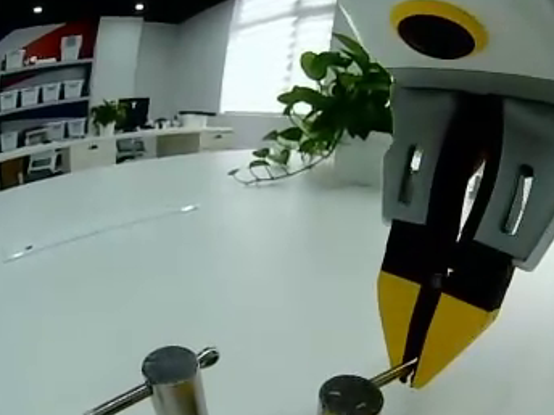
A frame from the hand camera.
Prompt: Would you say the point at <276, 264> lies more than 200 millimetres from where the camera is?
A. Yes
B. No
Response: A.

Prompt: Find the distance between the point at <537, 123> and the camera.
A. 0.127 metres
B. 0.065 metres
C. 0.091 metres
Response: C.

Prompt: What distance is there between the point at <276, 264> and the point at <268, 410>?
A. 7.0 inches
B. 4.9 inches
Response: A.

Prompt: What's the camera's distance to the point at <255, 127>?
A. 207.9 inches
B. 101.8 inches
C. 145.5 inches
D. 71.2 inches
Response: C.

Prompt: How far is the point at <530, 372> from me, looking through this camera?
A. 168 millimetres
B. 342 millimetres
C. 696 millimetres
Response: A.

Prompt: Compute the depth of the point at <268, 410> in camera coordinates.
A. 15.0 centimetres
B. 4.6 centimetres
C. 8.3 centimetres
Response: A.

